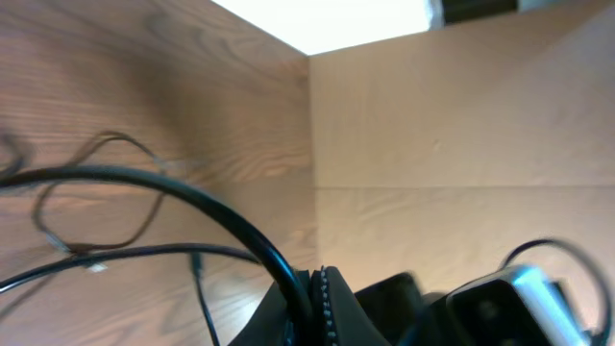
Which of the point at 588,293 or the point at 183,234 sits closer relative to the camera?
the point at 183,234

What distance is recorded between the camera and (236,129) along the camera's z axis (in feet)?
2.144

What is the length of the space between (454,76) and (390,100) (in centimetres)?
16.8

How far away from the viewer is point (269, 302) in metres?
0.070

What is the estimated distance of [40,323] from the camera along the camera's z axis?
13.59 inches

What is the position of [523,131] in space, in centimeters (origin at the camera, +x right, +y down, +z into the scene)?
(50.9, -10.0, 73.8)

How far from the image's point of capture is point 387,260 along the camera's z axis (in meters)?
0.914

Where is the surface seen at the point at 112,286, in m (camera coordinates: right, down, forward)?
(-0.265, 0.153, 0.416)

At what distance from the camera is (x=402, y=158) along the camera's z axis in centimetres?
86.9

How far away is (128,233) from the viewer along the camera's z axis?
437mm

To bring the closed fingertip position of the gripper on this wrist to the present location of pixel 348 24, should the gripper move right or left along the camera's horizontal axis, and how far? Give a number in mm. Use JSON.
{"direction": "right", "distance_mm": 93}

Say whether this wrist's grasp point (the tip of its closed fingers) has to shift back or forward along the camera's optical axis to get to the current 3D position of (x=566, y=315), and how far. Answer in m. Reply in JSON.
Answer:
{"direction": "forward", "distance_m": 0.047}

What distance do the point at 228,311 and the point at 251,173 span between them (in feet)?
0.944

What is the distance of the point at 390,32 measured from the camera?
812mm

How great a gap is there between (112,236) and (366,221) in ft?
2.217

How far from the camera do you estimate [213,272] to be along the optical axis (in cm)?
58.6

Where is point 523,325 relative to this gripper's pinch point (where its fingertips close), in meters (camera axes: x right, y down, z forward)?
(0.098, 0.036, 0.046)

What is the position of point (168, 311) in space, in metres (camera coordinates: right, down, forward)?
(-0.226, 0.221, 0.495)

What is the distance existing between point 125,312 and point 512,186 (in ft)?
2.754

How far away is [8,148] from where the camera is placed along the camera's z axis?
0.322 meters

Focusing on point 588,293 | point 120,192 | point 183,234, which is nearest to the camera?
point 120,192

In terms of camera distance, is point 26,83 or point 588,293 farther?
point 588,293

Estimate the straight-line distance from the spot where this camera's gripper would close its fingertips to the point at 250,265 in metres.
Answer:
0.628

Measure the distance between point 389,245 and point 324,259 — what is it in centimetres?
21.8

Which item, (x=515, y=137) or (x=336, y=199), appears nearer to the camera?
(x=515, y=137)

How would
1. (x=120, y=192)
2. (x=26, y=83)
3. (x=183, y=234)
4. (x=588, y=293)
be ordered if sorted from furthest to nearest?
(x=588, y=293) → (x=183, y=234) → (x=120, y=192) → (x=26, y=83)

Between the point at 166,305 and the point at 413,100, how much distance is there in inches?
28.96
